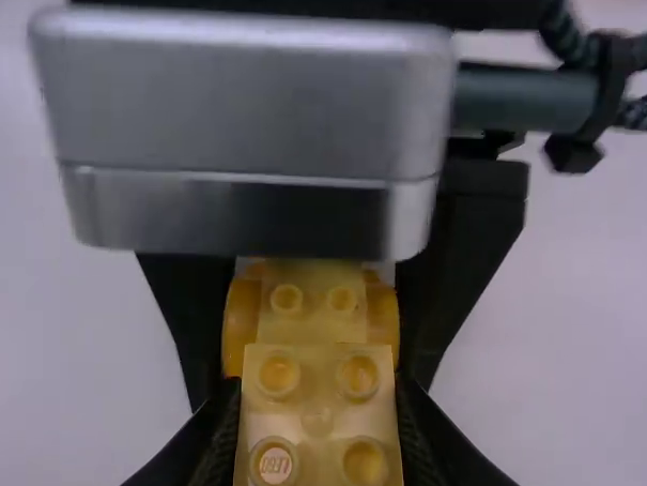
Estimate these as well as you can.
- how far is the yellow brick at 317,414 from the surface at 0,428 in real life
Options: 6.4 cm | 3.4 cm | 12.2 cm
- 12.2 cm
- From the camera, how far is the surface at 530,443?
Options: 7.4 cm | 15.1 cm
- 15.1 cm
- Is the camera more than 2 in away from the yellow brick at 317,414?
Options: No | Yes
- Yes
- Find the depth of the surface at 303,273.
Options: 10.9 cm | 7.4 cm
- 10.9 cm
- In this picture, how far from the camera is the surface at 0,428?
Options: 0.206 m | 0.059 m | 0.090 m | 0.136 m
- 0.136 m
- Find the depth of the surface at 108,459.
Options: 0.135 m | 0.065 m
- 0.135 m
